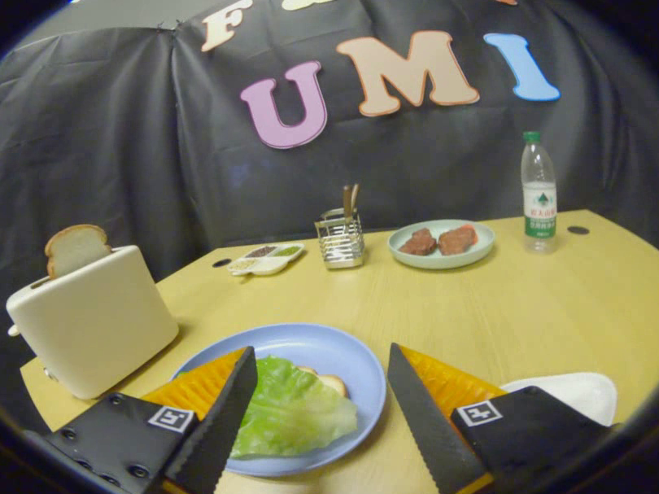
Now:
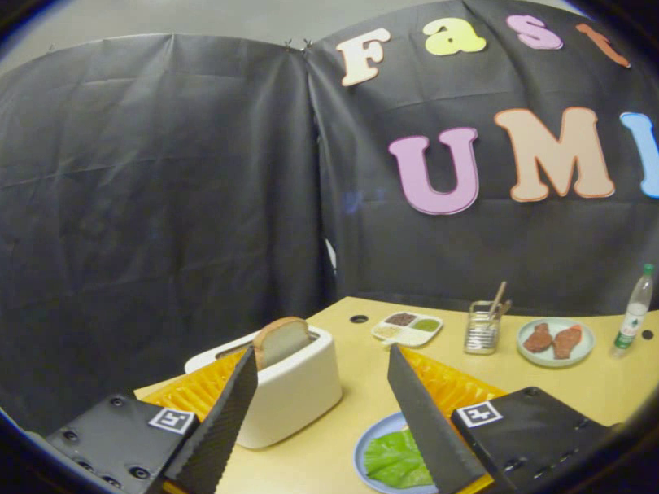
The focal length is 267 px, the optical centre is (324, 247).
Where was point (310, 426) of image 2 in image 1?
[148, 368]
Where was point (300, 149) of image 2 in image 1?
[157, 113]
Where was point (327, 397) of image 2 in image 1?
[153, 327]
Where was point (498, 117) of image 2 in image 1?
[340, 47]
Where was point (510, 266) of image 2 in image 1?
[379, 186]
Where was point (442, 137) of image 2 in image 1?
[288, 74]
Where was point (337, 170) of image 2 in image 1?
[192, 126]
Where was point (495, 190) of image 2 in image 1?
[345, 112]
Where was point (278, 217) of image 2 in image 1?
[137, 180]
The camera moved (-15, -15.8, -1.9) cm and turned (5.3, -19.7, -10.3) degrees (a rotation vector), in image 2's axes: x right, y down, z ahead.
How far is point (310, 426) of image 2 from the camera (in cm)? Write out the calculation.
In image 1: (148, 368)
Lens distortion: too large to triangulate
Depth by eye ≈ 34.7 cm
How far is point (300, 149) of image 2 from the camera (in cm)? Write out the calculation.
In image 1: (157, 113)
Lens distortion: too large to triangulate
Depth by eye ≈ 100.8 cm
